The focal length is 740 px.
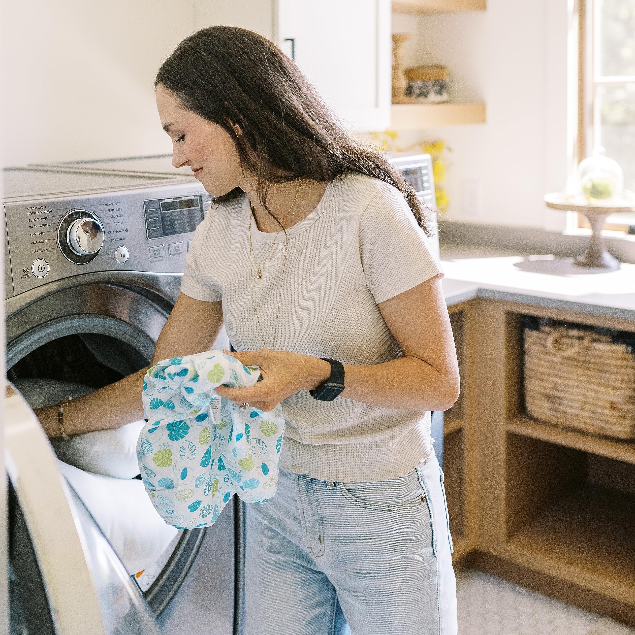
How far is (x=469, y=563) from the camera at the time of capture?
2.28 m

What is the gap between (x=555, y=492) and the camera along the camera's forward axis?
2.33 meters

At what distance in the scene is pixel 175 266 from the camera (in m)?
1.19

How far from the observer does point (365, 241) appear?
3.24ft

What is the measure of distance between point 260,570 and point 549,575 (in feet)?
4.07

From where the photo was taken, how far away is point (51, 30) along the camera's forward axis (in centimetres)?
171

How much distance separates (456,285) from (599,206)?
50 cm

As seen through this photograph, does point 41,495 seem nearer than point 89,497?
Yes

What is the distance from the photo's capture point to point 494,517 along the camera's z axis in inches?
83.7

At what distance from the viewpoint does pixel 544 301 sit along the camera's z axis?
6.19ft

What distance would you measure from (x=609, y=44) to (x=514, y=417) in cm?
125

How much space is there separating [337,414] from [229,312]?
22cm

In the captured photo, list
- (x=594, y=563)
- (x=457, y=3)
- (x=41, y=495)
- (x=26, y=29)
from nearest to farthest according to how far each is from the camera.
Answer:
(x=41, y=495) → (x=26, y=29) → (x=594, y=563) → (x=457, y=3)

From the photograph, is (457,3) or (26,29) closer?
(26,29)

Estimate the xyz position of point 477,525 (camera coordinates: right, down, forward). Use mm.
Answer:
(471, 612, 2168)

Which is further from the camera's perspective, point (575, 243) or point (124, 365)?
point (575, 243)

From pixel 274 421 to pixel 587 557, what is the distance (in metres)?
1.48

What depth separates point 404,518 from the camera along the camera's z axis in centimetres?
104

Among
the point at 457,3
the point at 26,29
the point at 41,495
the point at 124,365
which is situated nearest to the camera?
the point at 41,495

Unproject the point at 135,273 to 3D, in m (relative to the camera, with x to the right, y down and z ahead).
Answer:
(-0.28, -0.07, 1.13)

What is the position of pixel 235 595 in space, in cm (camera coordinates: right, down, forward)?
(-16, 53, 141)

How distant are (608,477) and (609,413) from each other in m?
0.61

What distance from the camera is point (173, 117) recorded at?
979 millimetres
